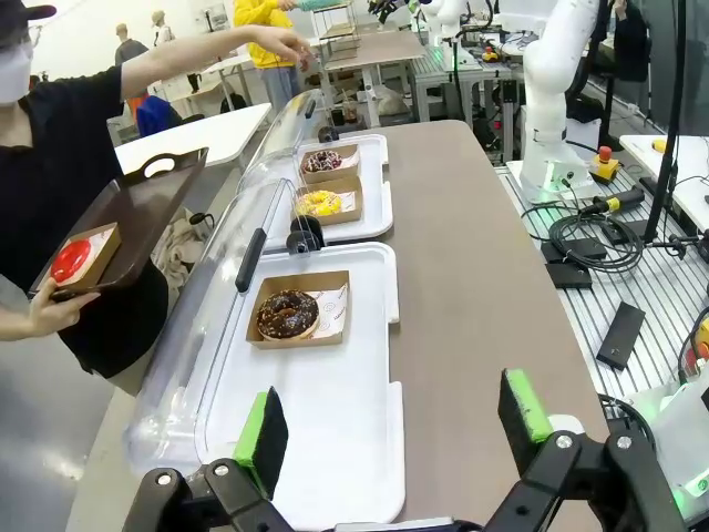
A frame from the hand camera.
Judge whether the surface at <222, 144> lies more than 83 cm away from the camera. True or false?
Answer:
true
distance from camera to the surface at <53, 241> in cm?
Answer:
about 56.3 cm
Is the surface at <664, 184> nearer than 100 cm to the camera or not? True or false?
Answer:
true
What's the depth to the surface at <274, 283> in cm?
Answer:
about 63.3 cm
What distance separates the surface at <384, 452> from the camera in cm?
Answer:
about 41.6 cm
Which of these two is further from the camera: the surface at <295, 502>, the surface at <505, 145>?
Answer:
the surface at <505, 145>
